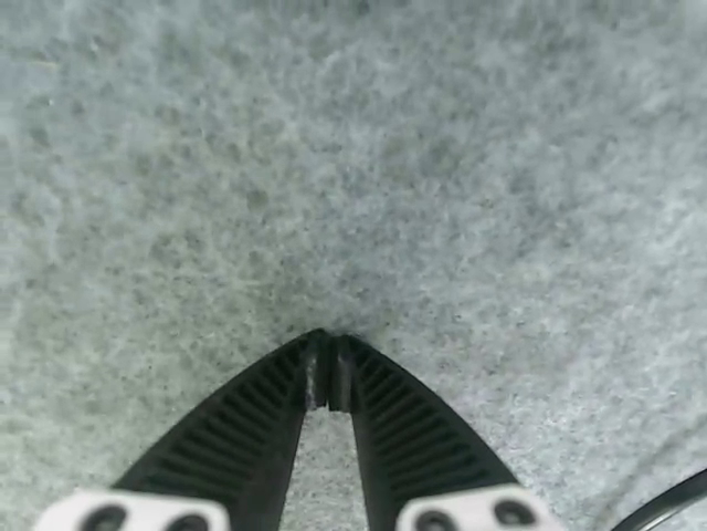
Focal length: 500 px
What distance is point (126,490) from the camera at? 3.0 in.
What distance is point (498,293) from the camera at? 5.5 in.
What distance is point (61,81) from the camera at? 4.7 in.
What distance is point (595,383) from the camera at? 6.1 in.
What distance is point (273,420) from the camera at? 3.9 in.
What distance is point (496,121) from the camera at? 4.7 in.
